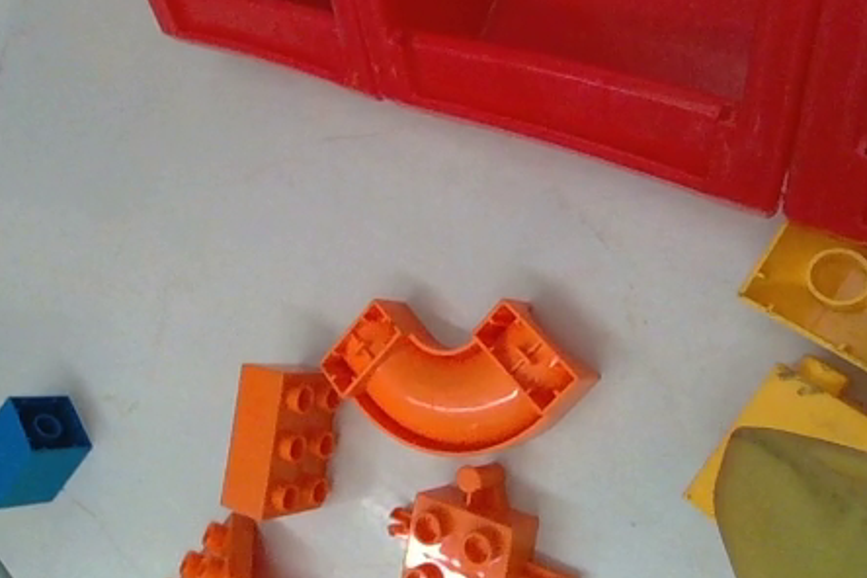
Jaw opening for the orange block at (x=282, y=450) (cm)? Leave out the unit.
3.5
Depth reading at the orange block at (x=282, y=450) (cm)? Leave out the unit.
25.0
